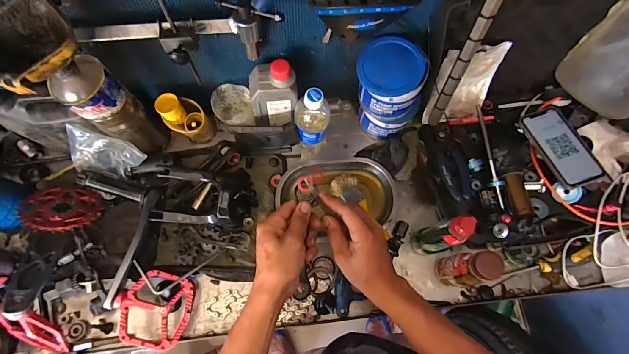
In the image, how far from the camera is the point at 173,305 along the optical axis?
0.559m

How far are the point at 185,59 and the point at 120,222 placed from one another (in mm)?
361

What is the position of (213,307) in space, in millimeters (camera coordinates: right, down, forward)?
(-174, 224, 557)

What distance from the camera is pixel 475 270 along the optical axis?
0.458m

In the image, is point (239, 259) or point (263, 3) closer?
point (263, 3)

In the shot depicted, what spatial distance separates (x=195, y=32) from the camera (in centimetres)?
44.2

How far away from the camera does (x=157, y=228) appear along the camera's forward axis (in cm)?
59.1

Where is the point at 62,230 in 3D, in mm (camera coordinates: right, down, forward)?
(-418, 90, 540)

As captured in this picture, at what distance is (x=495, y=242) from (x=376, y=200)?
210 millimetres

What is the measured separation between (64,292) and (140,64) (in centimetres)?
39.7

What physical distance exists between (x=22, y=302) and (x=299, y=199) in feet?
1.400

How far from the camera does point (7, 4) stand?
0.362 metres

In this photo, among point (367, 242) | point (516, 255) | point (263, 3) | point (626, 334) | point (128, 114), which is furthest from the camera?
point (626, 334)

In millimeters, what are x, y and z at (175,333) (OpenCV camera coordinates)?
(-225, 253, 526)

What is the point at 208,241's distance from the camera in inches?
22.93

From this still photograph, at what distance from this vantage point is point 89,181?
1.869 feet

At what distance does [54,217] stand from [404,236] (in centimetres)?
61.3

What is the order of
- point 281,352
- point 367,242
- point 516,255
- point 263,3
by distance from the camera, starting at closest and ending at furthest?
1. point 263,3
2. point 367,242
3. point 516,255
4. point 281,352

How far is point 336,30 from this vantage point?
477 mm

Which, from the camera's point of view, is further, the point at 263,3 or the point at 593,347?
the point at 593,347

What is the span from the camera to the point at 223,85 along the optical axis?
590mm

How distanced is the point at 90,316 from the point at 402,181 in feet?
1.976

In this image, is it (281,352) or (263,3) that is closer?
(263,3)
